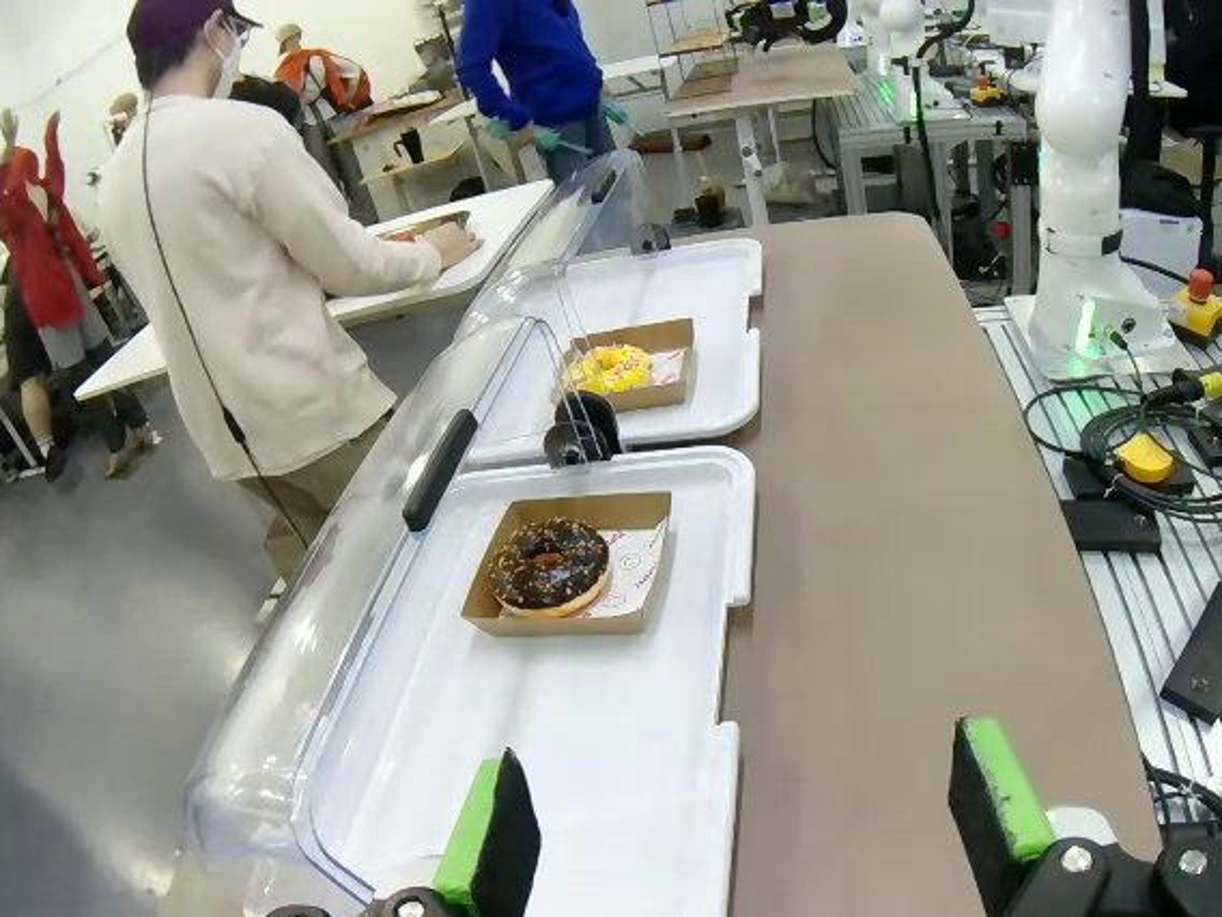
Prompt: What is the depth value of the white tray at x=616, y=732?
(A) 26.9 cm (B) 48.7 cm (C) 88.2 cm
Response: B

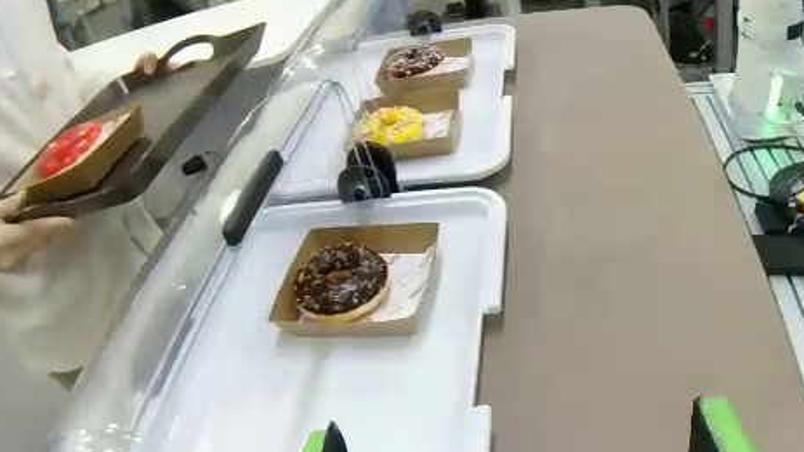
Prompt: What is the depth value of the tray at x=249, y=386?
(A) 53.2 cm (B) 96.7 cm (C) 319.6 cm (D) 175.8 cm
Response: A

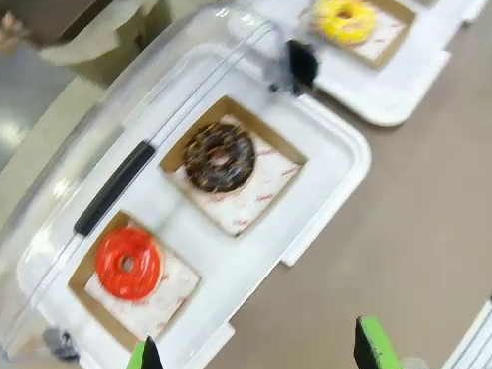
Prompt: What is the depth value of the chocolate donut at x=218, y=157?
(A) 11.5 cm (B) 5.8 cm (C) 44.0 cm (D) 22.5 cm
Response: C

